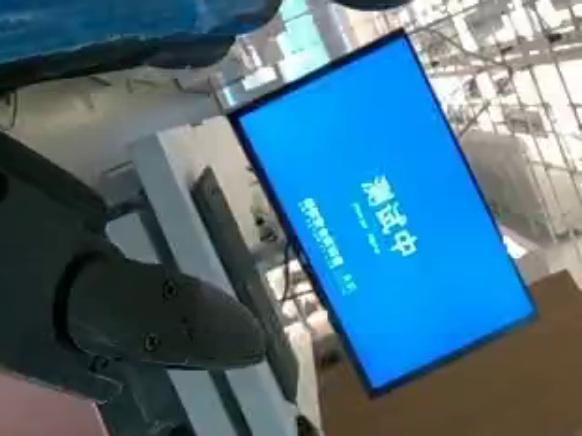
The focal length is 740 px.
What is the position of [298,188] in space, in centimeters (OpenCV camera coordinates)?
(1.2, -5.2, 124.3)

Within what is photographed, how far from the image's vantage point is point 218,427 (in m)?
1.12

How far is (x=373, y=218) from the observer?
1248 mm

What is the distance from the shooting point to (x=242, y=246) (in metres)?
1.23

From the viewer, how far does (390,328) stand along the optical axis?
49.90 inches

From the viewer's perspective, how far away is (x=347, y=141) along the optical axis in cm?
123.5

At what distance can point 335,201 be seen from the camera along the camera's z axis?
1.25m

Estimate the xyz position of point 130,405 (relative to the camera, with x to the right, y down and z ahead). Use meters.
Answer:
(-0.289, 0.333, 1.340)

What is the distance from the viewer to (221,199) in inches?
49.21

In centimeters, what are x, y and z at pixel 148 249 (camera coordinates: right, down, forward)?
(-21.3, 4.6, 110.2)

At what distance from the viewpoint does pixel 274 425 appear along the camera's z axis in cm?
111.5

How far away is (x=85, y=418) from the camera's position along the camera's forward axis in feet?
1.15
